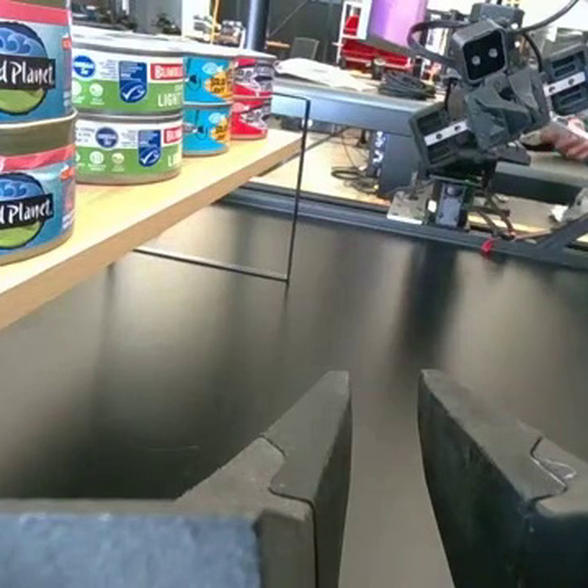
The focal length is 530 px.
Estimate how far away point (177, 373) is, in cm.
40.1
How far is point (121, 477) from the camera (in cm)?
30.2
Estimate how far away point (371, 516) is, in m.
0.301
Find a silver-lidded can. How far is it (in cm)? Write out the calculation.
Location: (128, 146)
Edge pixels: (129, 116), (129, 183)
Apparent size = 183 - 116 = 67 px
Actual size ≈ 3.3 cm
Depth = focal length · actual size / apparent size = 530 · 3.3 / 67 = 26.1 cm
